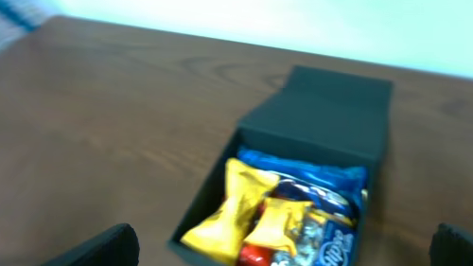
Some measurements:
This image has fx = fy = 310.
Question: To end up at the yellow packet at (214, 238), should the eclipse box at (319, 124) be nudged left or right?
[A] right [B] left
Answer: [B] left

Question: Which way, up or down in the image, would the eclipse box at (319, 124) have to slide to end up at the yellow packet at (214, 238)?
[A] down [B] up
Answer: [A] down

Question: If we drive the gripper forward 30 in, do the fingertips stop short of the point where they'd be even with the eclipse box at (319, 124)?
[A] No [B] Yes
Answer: [A] No

